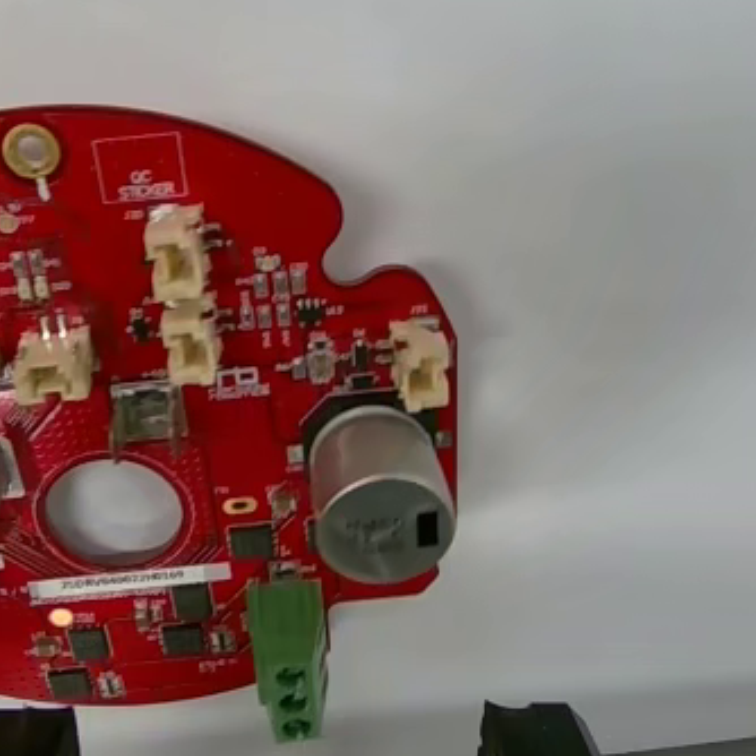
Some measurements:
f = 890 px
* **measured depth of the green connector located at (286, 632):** 4.7 inches.
